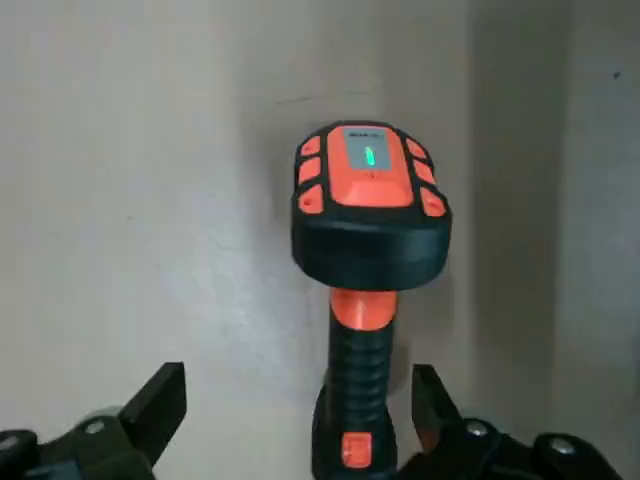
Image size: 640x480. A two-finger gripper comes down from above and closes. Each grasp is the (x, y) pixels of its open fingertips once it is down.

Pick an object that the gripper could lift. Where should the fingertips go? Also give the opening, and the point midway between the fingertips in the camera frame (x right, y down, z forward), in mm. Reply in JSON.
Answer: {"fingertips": [[272, 245], [465, 203]], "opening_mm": 88, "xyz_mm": [20, -9, 174]}

